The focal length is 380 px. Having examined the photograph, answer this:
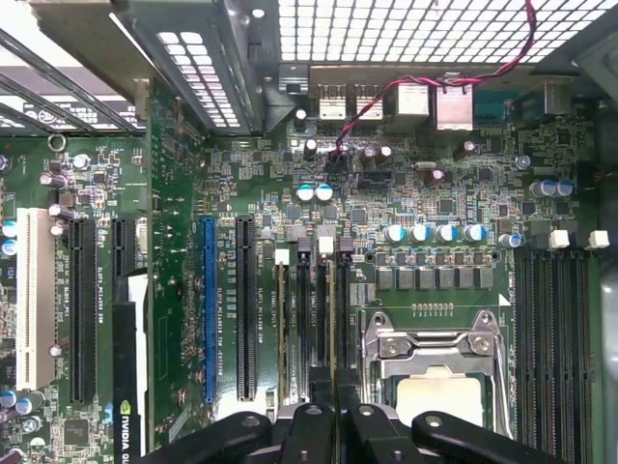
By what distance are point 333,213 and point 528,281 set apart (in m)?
0.107

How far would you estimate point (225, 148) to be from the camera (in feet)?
0.645

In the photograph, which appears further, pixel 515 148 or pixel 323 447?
pixel 515 148

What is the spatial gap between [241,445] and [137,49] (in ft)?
0.367

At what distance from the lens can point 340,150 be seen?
0.182 metres

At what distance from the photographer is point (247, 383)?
7.47 inches

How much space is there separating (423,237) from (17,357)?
0.201 m

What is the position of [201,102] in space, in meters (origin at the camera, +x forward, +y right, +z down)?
(0.151, -0.042, -0.053)

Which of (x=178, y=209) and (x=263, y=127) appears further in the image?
(x=263, y=127)

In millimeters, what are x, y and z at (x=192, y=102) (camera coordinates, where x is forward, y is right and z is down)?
(151, -45, -53)

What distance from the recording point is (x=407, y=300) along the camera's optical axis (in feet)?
0.647

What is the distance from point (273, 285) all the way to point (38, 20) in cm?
13.7

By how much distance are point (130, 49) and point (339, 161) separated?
107 mm

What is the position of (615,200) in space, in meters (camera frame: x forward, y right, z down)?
(0.193, 0.157, -0.019)

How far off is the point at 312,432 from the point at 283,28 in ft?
0.432

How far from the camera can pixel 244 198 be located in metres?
0.196

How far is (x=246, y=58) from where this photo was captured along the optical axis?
0.133m

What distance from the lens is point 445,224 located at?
0.199 metres

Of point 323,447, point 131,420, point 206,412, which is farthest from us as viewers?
point 206,412

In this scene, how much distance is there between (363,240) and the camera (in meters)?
0.197

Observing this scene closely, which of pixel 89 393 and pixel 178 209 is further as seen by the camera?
pixel 89 393

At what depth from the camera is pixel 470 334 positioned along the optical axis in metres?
0.194

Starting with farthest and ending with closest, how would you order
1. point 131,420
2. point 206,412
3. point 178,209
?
point 206,412, point 178,209, point 131,420
